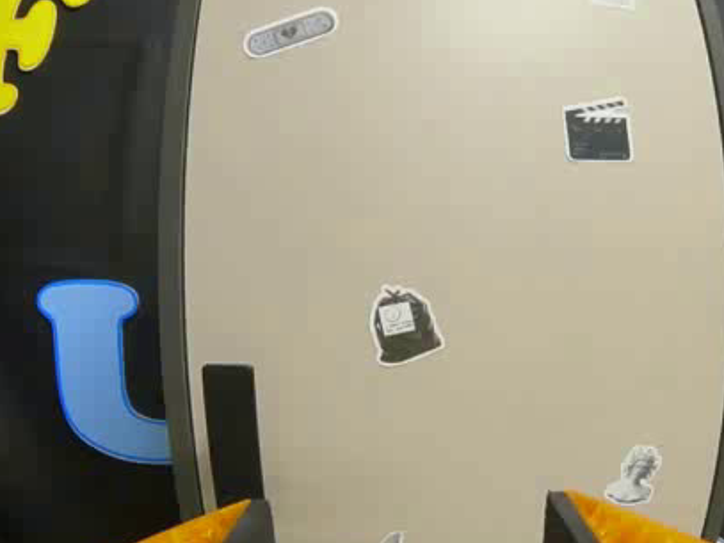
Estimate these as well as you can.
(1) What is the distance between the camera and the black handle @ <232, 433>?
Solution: About 327 mm.
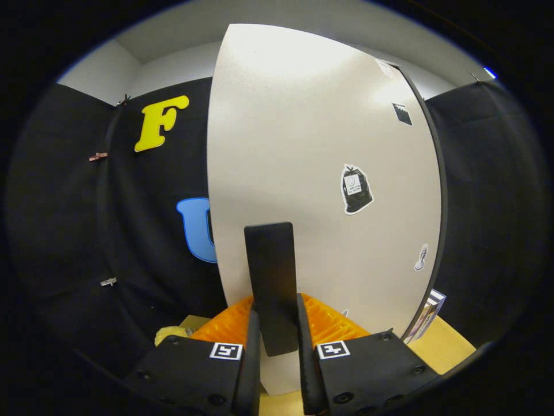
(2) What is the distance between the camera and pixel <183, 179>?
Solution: About 658 mm.
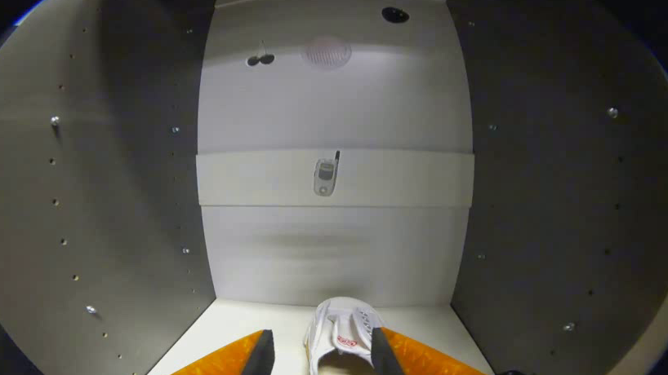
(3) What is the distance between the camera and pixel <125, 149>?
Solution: About 187 mm.
